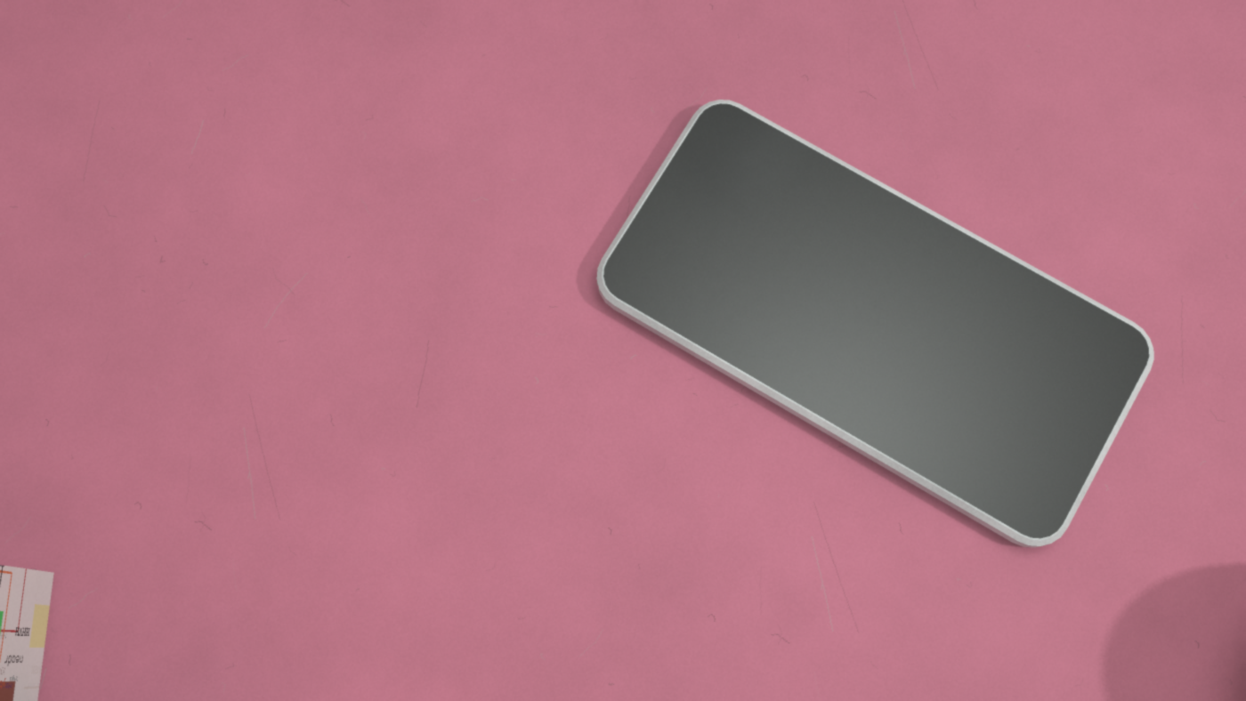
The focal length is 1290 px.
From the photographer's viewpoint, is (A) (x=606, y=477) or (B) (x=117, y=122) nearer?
(A) (x=606, y=477)

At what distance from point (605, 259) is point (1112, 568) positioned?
17.1cm

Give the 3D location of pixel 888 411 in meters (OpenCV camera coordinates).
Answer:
(0.076, 0.018, 0.371)

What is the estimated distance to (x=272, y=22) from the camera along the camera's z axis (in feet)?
1.340

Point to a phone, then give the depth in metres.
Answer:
(877, 322), 0.377 metres

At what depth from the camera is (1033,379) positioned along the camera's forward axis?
37.3 cm

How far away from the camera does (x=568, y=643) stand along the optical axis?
0.364m

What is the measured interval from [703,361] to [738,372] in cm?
1.2

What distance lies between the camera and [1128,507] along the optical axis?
37.2 cm

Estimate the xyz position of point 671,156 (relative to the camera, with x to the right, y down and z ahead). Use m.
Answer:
(0.015, -0.059, 0.389)

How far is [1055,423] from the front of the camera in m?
0.370

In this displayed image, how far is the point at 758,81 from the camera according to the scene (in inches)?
15.88

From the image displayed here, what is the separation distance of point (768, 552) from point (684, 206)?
105 mm

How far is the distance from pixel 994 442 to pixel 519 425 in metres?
0.137

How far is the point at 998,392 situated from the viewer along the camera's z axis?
372 millimetres

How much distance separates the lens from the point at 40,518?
37.3 cm
